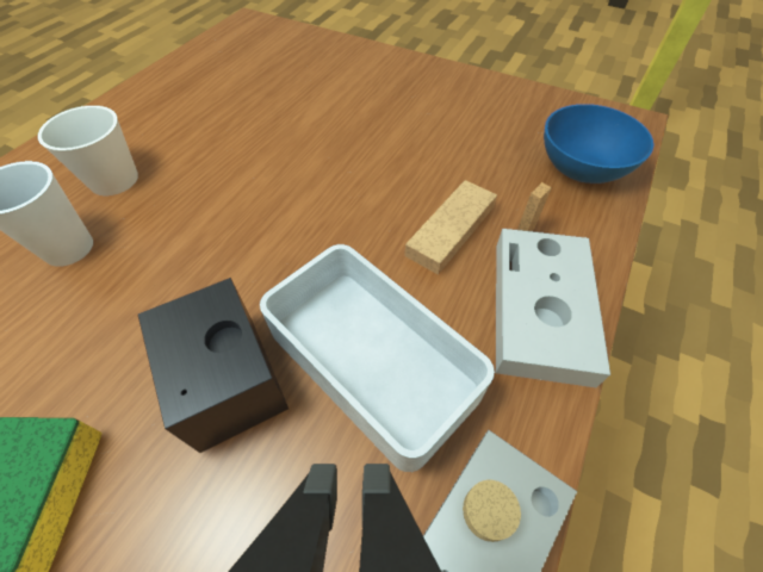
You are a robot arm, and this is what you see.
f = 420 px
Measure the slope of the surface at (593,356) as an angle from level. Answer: 0 deg
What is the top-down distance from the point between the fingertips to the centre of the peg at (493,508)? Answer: 3 inches
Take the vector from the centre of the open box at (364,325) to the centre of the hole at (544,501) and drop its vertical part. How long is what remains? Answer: 7 inches
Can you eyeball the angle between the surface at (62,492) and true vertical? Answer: 0 deg
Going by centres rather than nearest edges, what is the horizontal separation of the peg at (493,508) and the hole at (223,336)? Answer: 9 inches
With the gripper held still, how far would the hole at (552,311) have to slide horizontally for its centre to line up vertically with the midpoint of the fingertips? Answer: 9 inches
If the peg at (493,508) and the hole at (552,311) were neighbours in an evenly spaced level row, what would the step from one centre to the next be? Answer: 7 inches
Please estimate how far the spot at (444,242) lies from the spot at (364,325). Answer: 5 inches
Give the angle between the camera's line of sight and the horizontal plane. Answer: 55 deg
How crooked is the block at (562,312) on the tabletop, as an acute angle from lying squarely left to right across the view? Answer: 81 deg
